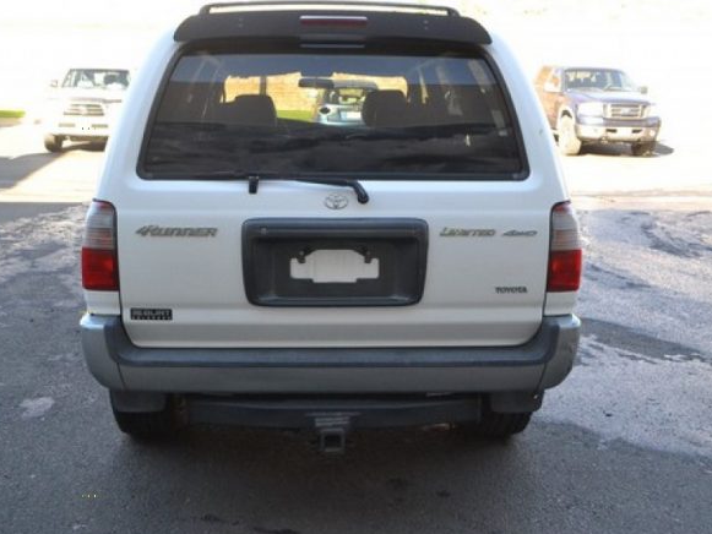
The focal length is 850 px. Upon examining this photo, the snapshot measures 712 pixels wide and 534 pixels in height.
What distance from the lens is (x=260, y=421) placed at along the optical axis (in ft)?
11.3

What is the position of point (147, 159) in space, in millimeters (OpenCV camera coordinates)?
(-834, -429, 3368)

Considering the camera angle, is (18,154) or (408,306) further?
(18,154)

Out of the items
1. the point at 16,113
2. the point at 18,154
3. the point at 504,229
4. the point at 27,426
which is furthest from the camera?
the point at 16,113

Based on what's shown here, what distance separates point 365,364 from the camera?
3367mm

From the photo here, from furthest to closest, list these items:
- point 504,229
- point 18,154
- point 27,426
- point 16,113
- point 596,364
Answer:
1. point 16,113
2. point 18,154
3. point 596,364
4. point 27,426
5. point 504,229

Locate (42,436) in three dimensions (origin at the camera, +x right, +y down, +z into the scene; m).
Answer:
(-1.64, 0.89, 4.41)

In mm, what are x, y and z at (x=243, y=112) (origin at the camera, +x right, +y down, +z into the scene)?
(-479, -658, 3581)

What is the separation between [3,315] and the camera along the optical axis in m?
6.48

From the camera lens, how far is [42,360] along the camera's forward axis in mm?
5521

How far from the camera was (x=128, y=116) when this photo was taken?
134 inches

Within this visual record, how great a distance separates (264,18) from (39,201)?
29.4 ft

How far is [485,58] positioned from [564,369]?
1.35m

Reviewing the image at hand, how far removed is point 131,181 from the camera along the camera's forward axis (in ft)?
10.8

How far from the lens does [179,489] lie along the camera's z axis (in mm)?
3877

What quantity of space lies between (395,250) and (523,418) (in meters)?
1.37

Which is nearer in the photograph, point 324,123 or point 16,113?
point 324,123

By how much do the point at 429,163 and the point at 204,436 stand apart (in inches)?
78.7

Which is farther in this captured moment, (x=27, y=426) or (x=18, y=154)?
(x=18, y=154)

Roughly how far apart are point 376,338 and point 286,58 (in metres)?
1.25

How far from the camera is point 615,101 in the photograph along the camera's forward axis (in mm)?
17327

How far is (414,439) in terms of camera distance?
14.9ft

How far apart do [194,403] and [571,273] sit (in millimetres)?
1631
